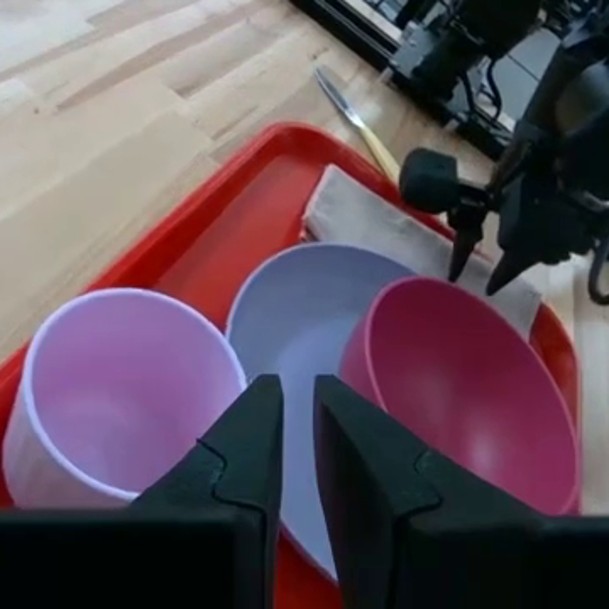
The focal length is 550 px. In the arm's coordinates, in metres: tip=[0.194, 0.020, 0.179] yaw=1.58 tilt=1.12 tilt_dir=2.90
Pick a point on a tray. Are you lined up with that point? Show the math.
Tray: pixel (234, 225)
Where the gripper would land if it went straight down: (81, 606)
Error right in the picture ≈ 0.059 m
Error up in the picture ≈ 0.264 m
Picture right, in the arm's axes = (cos(yaw), sin(yaw)) = (cos(1.58), sin(1.58)) = (-0.009, 1.000)
Picture up, in the arm's axes = (-sin(yaw), cos(yaw)) = (-1.000, -0.009)
Move = error right · picture right + error up · picture up = 0.059 · (-0.009, 1.000) + 0.264 · (-1.000, -0.009) = (-0.265, 0.057) m
Target = tip + move = (0.194, 0.020) + (-0.265, 0.057) = (-0.071, 0.077) m
Distance to move = √((-0.265)² + 0.057²) = 0.271 m
Lined up (within 0.02 m)? 0.271 ≥ 0.02, so no
